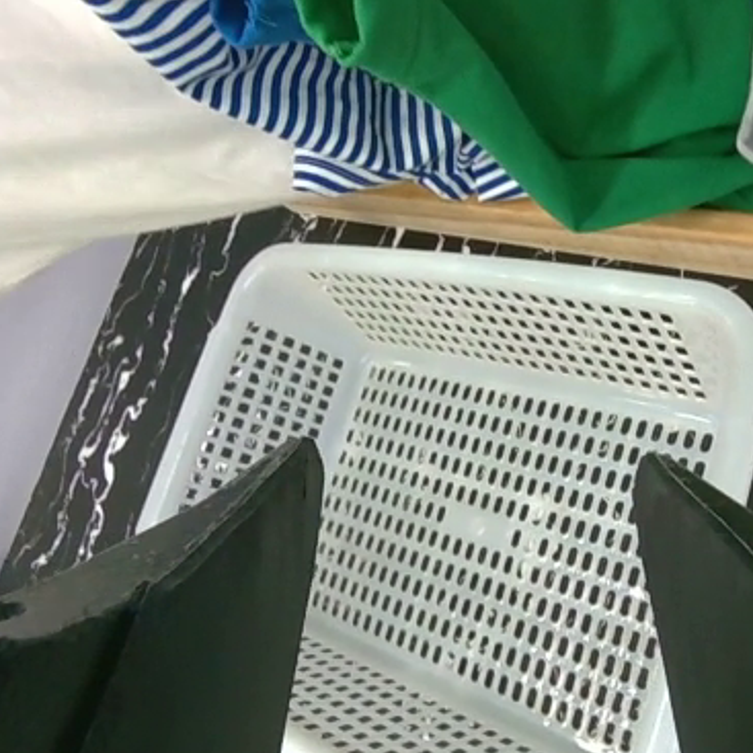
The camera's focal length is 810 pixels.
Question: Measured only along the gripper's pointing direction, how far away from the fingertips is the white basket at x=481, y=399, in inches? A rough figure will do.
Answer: 9 inches

